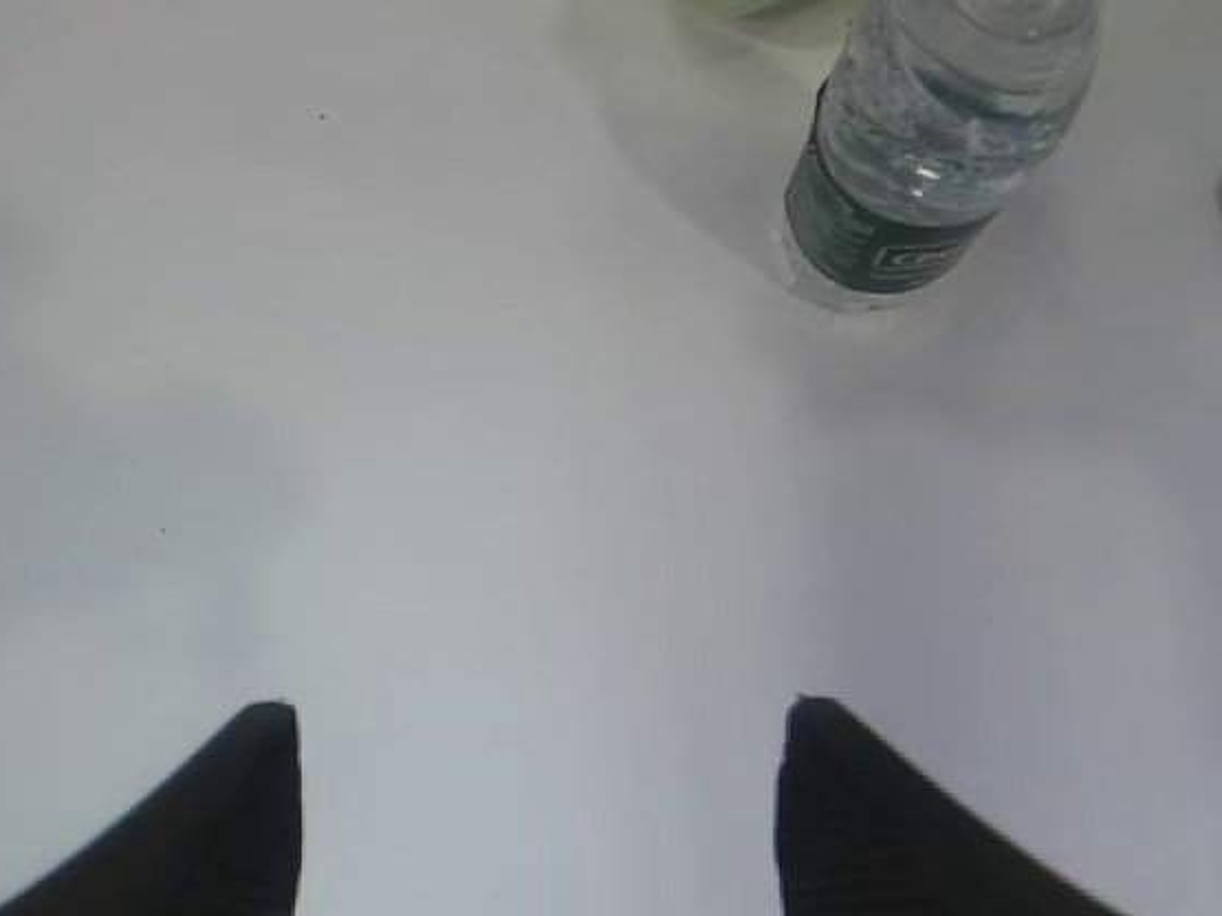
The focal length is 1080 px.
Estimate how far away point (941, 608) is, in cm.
35.6
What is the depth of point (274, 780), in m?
0.106
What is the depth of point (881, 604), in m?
0.358
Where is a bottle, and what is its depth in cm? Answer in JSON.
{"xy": [950, 97], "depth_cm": 25.8}
